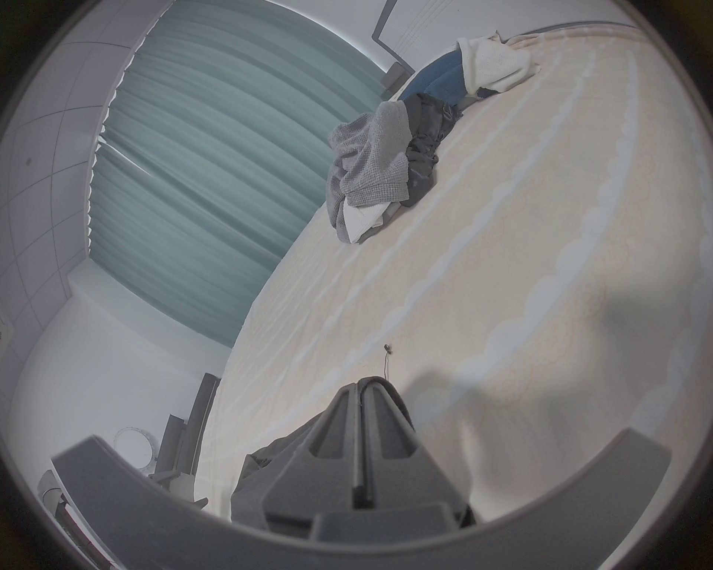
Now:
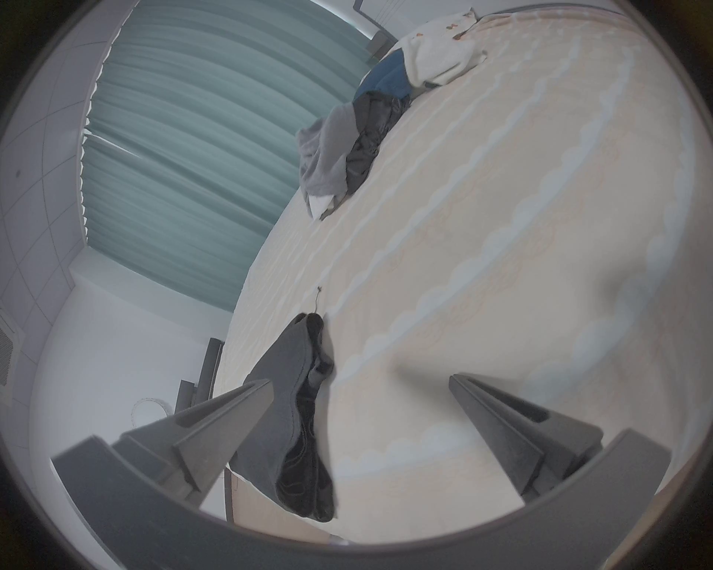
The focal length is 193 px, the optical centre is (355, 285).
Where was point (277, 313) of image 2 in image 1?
[295, 372]
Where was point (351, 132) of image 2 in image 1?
[405, 131]
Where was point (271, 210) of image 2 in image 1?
[279, 243]
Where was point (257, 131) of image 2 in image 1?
[270, 159]
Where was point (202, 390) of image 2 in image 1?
[192, 429]
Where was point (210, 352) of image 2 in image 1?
[203, 389]
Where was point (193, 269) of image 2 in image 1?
[193, 298]
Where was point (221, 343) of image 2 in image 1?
[216, 381]
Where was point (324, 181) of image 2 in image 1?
[380, 181]
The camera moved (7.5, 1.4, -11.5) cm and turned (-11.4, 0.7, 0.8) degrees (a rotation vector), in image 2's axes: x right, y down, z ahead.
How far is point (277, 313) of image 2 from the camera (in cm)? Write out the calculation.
In image 1: (295, 372)
Lens distortion: too large to triangulate
Depth by eye ~ 38.3 cm
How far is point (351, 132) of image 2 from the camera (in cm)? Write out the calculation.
In image 1: (405, 131)
Lens distortion: too large to triangulate
Depth by eye ~ 30.2 cm
